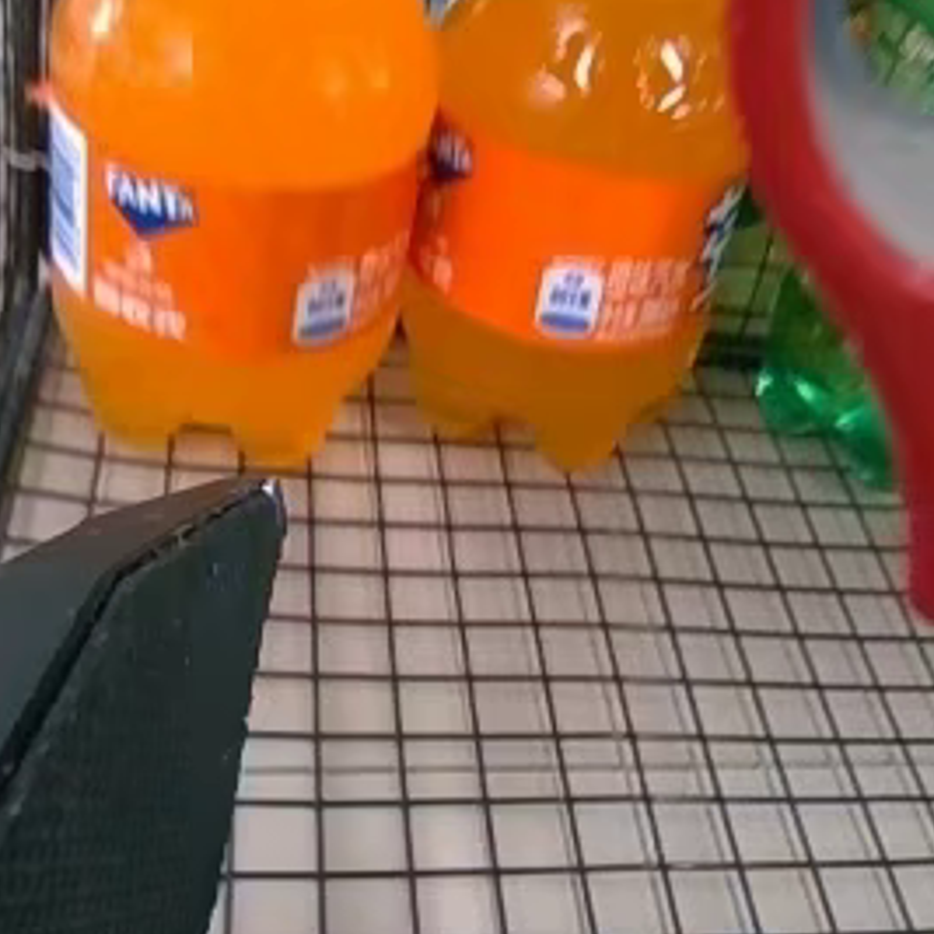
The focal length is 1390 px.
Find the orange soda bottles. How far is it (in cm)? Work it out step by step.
Pixel: (393, 36)
Edge pixels: (53, 25), (430, 44)
Size in pixels = sqrt((430 - 53)^2 + (44 - 25)^2) = 377 px
Actual size: about 6.0 cm
Distance from the camera = focal length * actual size / size in pixels = 1390 * 6.0 / 377 = 22.1 cm
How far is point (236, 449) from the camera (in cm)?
26.5
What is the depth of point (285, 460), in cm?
26.9
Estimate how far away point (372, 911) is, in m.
0.195
